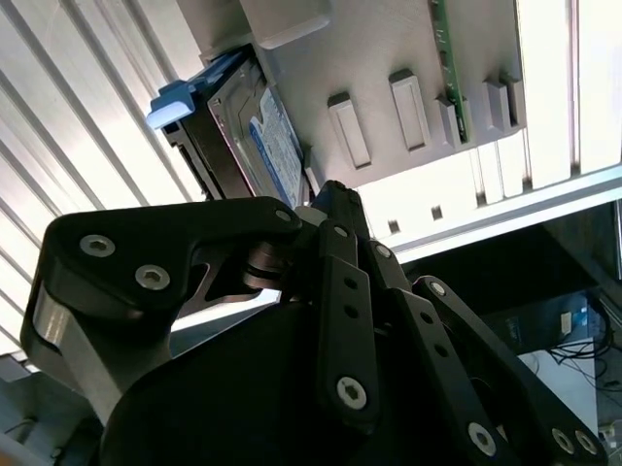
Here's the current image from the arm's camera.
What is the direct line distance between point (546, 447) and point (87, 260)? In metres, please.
~0.094 meters

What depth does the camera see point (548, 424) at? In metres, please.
~0.077 meters

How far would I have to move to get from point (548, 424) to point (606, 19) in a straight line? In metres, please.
~0.303 meters

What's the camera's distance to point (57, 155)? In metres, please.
~0.316 meters

